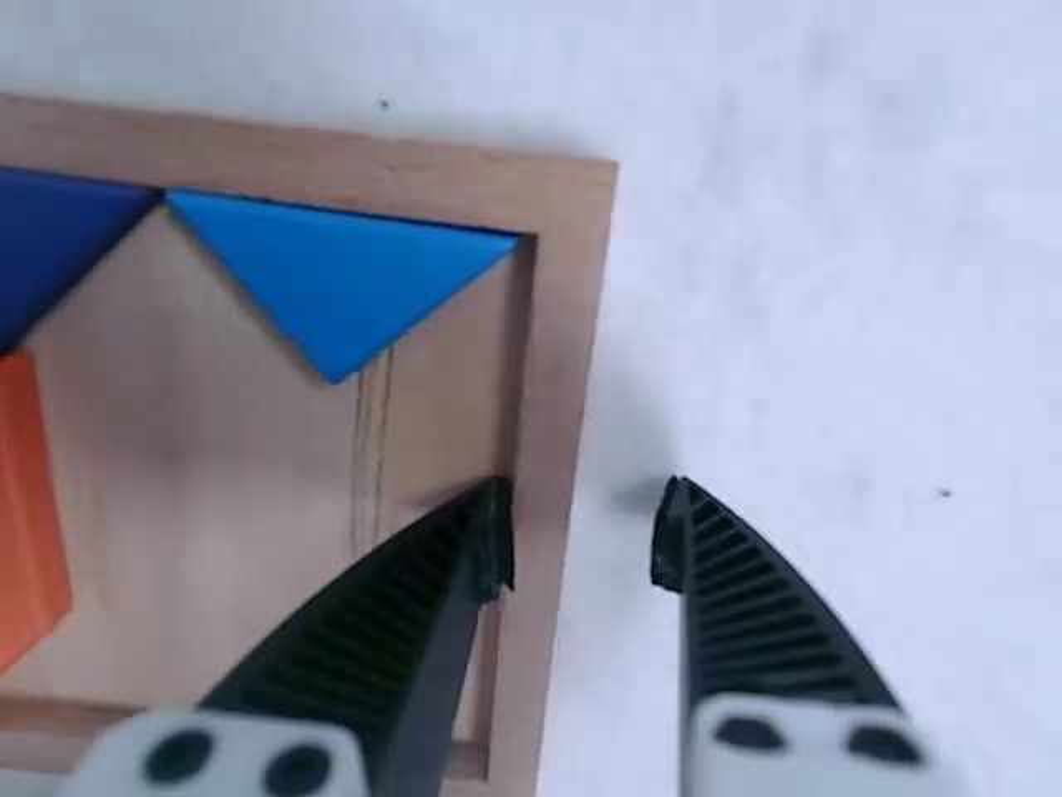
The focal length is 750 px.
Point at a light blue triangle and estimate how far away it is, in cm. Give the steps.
Location: (344, 281)
Edges: (321, 373), (343, 213)
Size in pixels = √((343 - 321)² + (373 - 213)²) = 162 px
Real size ≈ 2.4 cm
Depth = focal length · real size / size in pixels = 750 · 2.4 / 162 = 11.1 cm
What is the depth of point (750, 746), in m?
0.07
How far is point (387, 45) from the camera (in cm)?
9.9
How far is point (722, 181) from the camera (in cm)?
10.4
